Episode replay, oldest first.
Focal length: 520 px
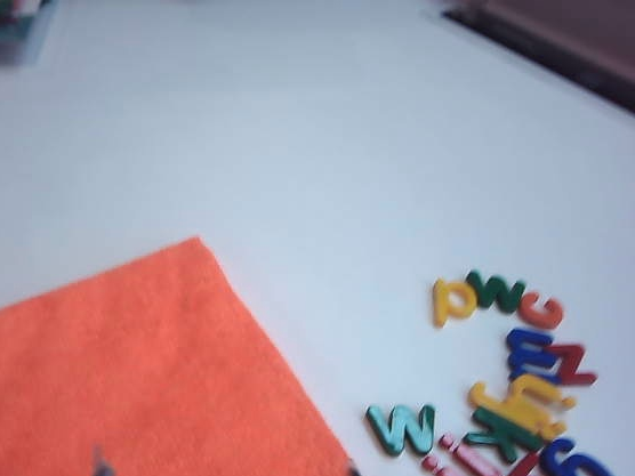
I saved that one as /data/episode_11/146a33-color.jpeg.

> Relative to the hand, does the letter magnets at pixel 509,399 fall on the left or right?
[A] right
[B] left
A
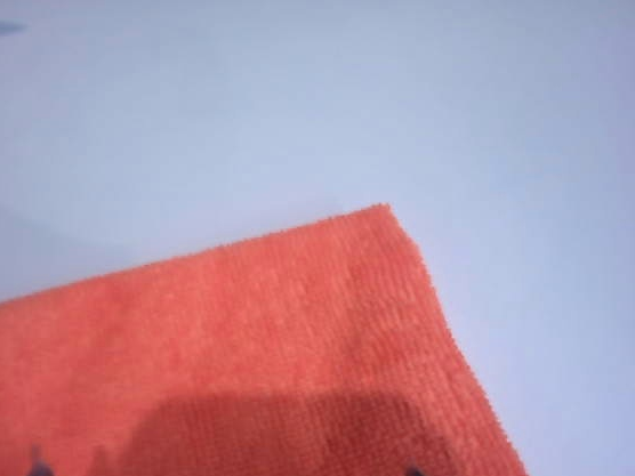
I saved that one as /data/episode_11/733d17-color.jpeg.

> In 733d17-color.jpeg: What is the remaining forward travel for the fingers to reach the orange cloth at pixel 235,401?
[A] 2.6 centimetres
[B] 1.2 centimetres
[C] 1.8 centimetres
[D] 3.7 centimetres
D
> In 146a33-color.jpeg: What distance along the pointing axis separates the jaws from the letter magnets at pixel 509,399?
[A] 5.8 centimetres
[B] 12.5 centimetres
B
